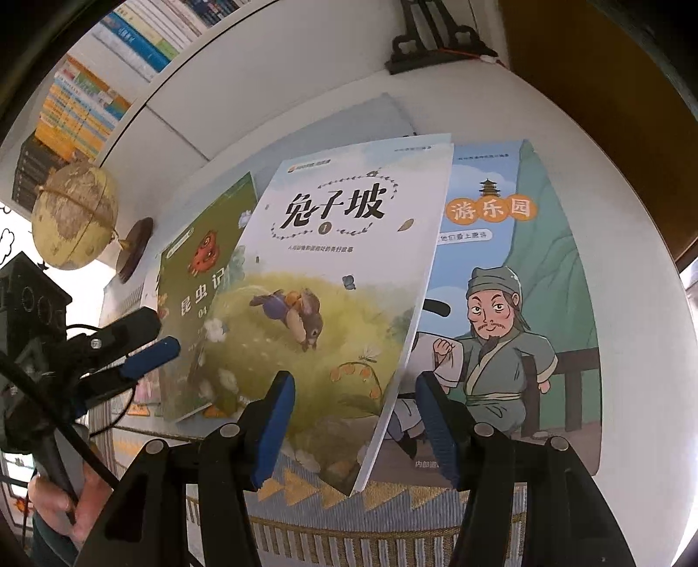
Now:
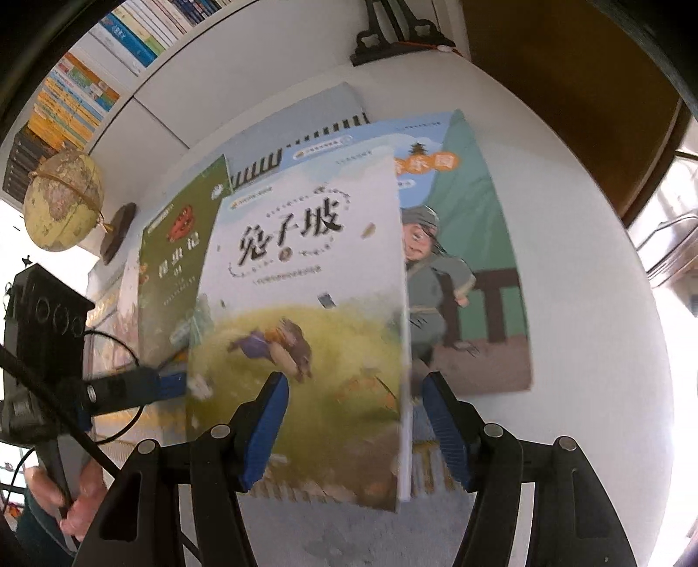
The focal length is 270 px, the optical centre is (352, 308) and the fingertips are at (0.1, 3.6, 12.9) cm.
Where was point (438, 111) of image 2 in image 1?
[502, 138]
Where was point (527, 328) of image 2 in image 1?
[601, 412]
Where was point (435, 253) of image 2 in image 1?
[519, 330]
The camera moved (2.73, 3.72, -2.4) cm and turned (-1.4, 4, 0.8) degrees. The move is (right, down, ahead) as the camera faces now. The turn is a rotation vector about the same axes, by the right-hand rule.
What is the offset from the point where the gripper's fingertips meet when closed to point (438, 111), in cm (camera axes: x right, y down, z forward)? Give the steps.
In image 1: (502, 138)
Lens distortion: too large to triangulate
Estimated depth ≈ 18.1 cm
Right of the camera ≈ 7.6 cm
Down from the camera ≈ -17.4 cm
From the fingertips = (right, down, depth) - fingertips = (7.6, -17.4, 18.1) - (0.1, 3.6, 12.9) = (7.5, -21.0, 5.2) cm
Would the fingertips close on that exact spot? no
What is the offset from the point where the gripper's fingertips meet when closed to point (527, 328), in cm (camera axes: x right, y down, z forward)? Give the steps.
In image 1: (601, 412)
Lens distortion: too large to triangulate
Estimated depth ≈ 11.3 cm
Right of the camera ≈ 8.7 cm
Down from the camera ≈ 1.0 cm
From the fingertips = (right, down, depth) - fingertips = (8.7, 1.0, 11.3) - (0.1, 3.6, 12.9) = (8.6, -2.6, -1.6) cm
Would the fingertips close on that exact spot? no
